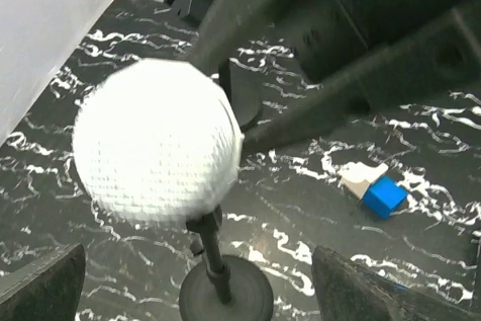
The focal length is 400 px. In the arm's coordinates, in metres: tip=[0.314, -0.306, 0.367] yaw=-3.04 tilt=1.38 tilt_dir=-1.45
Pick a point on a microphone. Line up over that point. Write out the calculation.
Microphone: at (157, 135)
Where the gripper would land: (197, 255)
Offset right in the picture ≈ -0.003 m
Offset up in the picture ≈ 0.007 m
Picture right, in the arm's axes = (cos(yaw), sin(yaw)) = (cos(-3.04), sin(-3.04)) = (-0.995, -0.101)
Picture up, in the arm's axes = (-sin(yaw), cos(yaw)) = (0.101, -0.995)
Move = offset right × picture right + offset up × picture up = -0.003 × (-0.995, -0.101) + 0.007 × (0.101, -0.995) = (0.004, -0.007) m
Target = tip + move = (0.314, -0.306) + (0.004, -0.007) = (0.318, -0.313) m
Length of the move = √(0.004² + (-0.007)²) = 0.008 m
Already lined up (within 0.02 m)? 0.008 < 0.02, so yes
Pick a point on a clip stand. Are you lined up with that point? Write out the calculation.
Clip stand: at (226, 294)
Where the gripper would land: (197, 255)
Offset right in the picture ≈ 0.000 m
Offset up in the picture ≈ 0.075 m (as if seen from straight overhead; perspective puts the point's pixel below the landing spot)
Picture right, in the arm's axes = (cos(yaw), sin(yaw)) = (cos(-3.04), sin(-3.04)) = (-0.995, -0.101)
Picture up, in the arm's axes = (-sin(yaw), cos(yaw)) = (0.101, -0.995)
Move = offset right × picture right + offset up × picture up = 0.000 × (-0.995, -0.101) + 0.075 × (0.101, -0.995) = (0.008, -0.075) m
Target = tip + move = (0.314, -0.306) + (0.008, -0.075) = (0.322, -0.381) m
Length of the move = √(0.008² + (-0.075)²) = 0.075 m
Lined up (within 0.02 m)? 0.075 ≥ 0.02, so no
